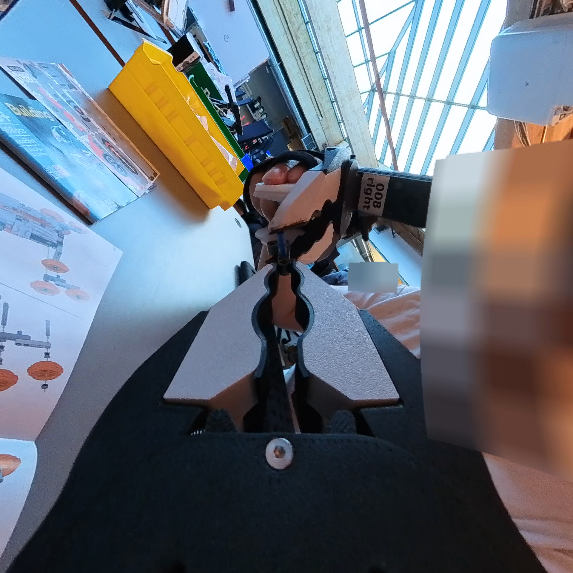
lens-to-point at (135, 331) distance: 228 millimetres
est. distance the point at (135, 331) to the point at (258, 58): 4067 millimetres
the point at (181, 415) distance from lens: 61 millimetres
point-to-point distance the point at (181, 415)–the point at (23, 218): 235 millimetres
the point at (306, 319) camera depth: 97 millimetres
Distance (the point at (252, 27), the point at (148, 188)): 3848 millimetres
